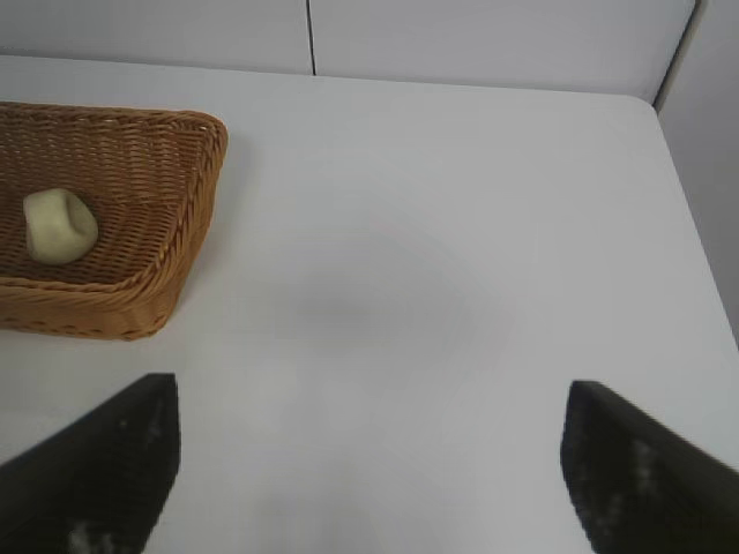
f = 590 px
Given pixel (644, 254) and pixel (579, 52), the farther one from the lens is pixel (579, 52).
The distance between the camera and pixel (545, 84) comes out to 0.663 meters.
Seen from the camera, pixel (126, 336) lies at a depth of 0.419 meters.
Depth-wise, of pixel (122, 32) and pixel (206, 508), the nearer is pixel (206, 508).
